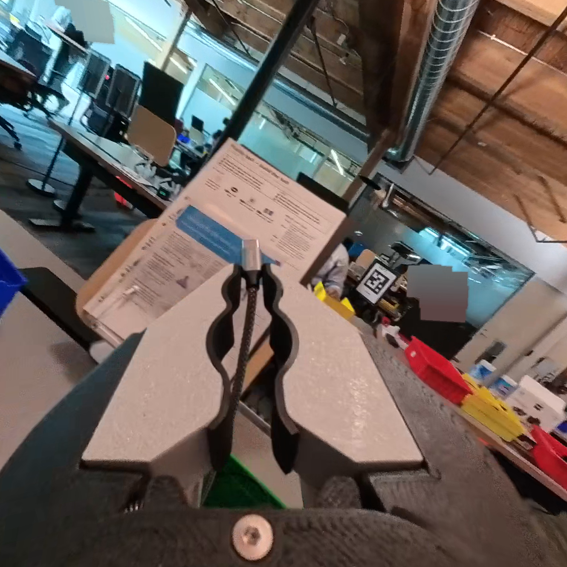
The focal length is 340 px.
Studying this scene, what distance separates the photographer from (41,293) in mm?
691

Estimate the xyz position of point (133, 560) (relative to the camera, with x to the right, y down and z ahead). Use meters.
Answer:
(-0.021, 0.038, 0.044)

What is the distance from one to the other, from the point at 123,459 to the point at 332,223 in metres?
0.647

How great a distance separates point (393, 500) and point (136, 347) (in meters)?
0.066

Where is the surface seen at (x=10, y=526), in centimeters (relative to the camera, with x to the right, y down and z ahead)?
(-4.3, 3.8, 4.8)

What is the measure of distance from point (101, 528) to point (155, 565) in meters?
0.010

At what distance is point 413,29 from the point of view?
133.11 inches

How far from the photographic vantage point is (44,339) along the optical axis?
1.945ft

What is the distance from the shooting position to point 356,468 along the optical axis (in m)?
0.063

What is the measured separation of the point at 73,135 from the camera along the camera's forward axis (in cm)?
202.8

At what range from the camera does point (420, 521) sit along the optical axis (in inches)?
2.20

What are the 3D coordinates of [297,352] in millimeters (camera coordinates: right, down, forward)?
(3, 18, 88)

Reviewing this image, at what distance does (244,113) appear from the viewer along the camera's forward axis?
36.60 inches

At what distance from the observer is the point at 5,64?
265.1cm

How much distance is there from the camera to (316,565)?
46 millimetres

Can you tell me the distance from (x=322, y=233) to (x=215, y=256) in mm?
208
